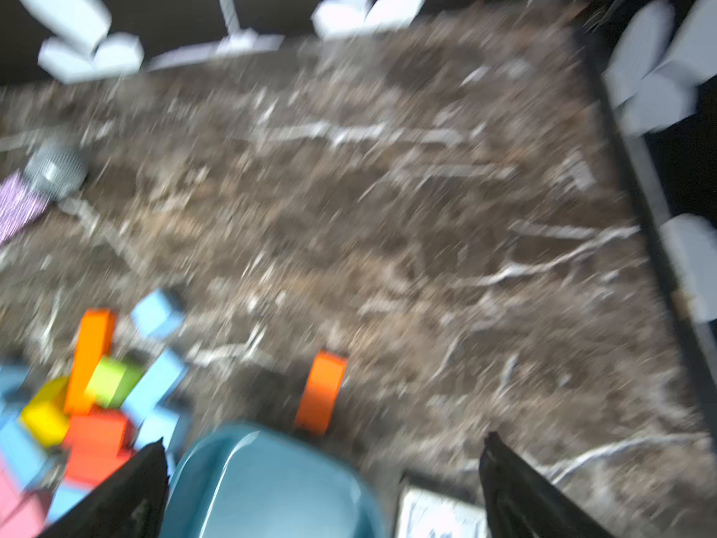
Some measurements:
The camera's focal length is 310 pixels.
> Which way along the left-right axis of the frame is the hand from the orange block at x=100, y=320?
right
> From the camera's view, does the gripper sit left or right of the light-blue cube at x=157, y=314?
right
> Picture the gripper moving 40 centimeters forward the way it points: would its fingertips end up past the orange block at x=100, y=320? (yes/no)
yes
